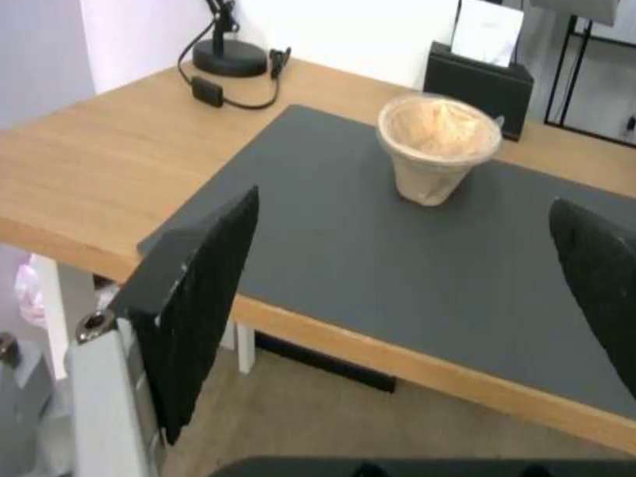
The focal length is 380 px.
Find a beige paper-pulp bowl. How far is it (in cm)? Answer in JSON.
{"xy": [437, 137], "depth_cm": 56.0}
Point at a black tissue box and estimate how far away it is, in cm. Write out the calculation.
Pixel: (492, 88)
Edge pixels: (426, 78), (528, 105)
Span in the image = sqrt((528 - 426)**2 + (105 - 78)**2) = 106 px
Physical span ~ 19.5 cm
Distance = focal length * physical span / span in the image = 380 * 19.5 / 106 = 69.9 cm
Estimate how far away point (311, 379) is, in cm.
129.2
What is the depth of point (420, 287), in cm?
36.4
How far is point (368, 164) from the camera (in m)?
0.54
